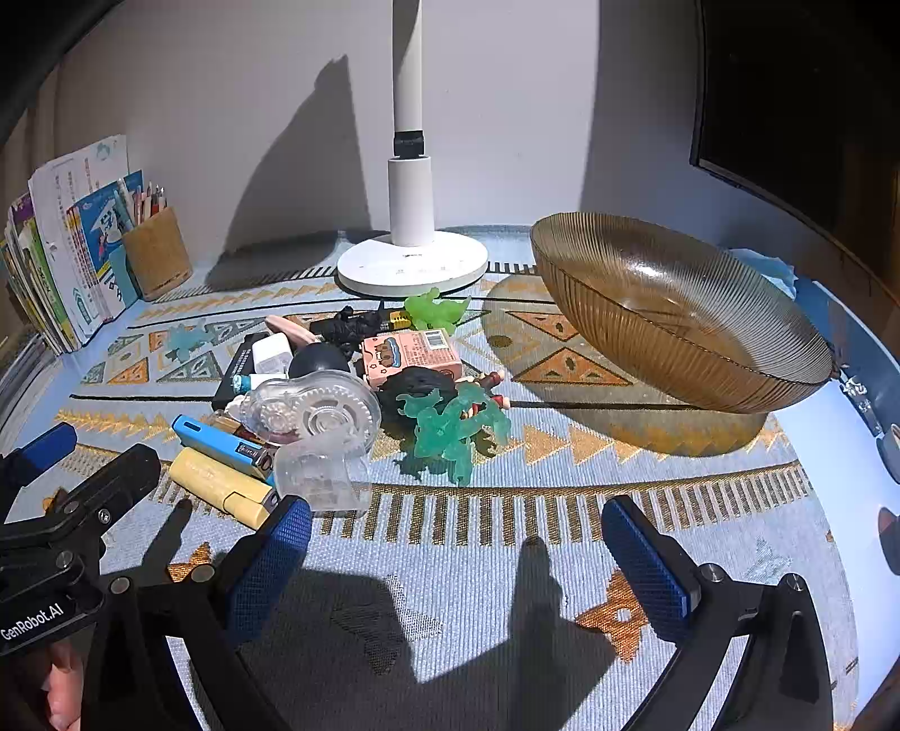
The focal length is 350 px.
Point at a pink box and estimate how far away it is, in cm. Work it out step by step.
Location: (388, 353)
Edges: (363, 362), (455, 352)
Apparent size = sqrt((455 - 363)**2 + (362 - 352)**2) = 93 px
True size ~ 5.6 cm
Distance = focal length * true size / apparent size = 350 * 5.6 / 93 = 21.1 cm
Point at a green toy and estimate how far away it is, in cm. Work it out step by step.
Location: (426, 313)
Edges: (404, 302), (459, 319)
Apparent size = sqrt((459 - 404)**2 + (319 - 302)**2) = 58 px
True size ~ 4.3 cm
Distance = focal length * true size / apparent size = 350 * 4.3 / 58 = 25.9 cm
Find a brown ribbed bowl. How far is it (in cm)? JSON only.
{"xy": [682, 315], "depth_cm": 29.2}
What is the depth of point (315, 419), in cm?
15.6
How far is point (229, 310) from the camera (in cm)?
30.1
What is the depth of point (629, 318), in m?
0.147
